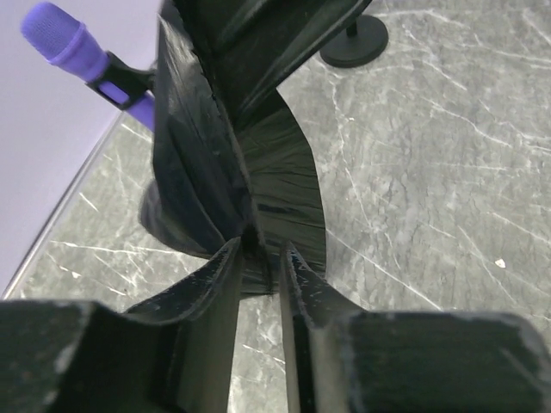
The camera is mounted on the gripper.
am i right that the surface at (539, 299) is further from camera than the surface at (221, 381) yes
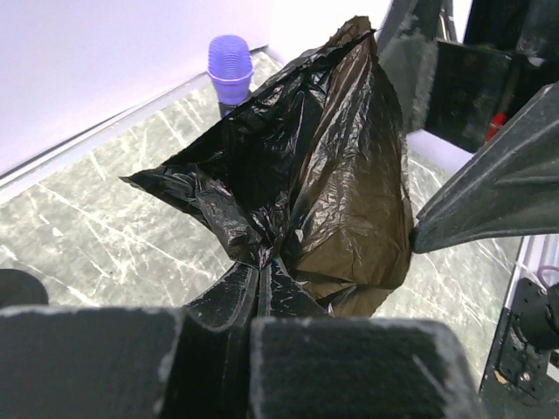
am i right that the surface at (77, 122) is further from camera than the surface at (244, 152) yes
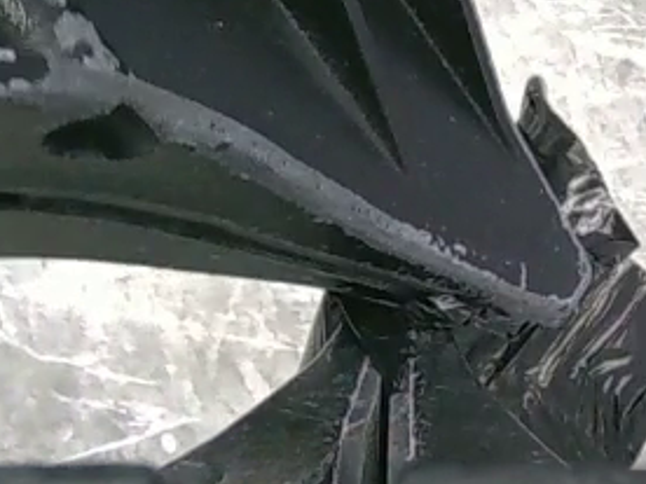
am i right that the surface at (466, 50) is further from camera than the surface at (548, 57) no
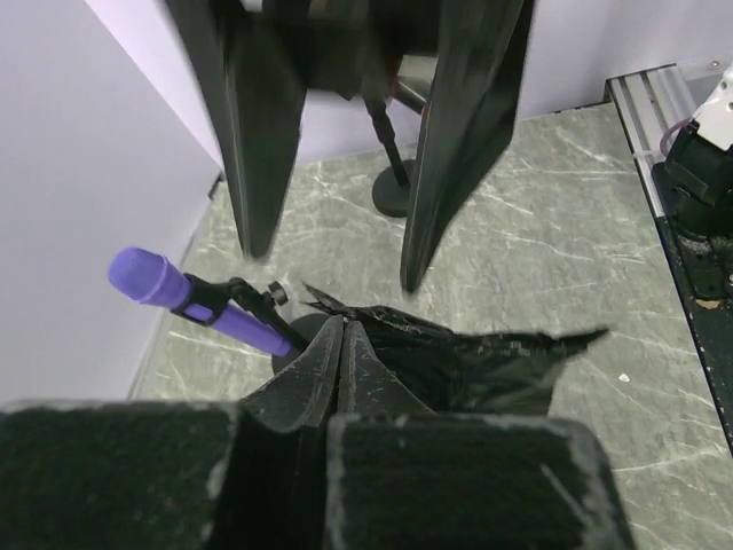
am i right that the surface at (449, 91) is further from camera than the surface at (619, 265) no
